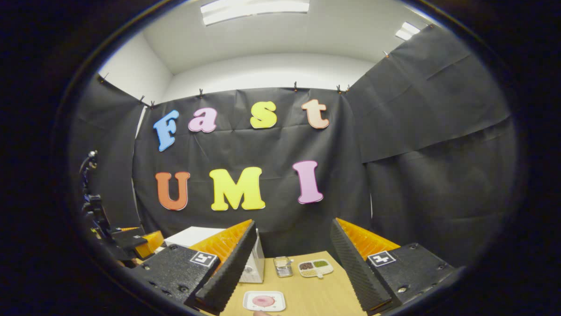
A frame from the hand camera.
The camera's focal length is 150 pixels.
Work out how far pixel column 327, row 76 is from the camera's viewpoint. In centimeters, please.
137.0
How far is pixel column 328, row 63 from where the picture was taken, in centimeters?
145.6
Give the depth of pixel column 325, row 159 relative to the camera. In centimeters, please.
95.0
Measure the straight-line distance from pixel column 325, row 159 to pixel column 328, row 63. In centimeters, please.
147.5
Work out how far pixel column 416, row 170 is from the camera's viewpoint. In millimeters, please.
521
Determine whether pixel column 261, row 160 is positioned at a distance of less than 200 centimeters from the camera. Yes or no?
Yes
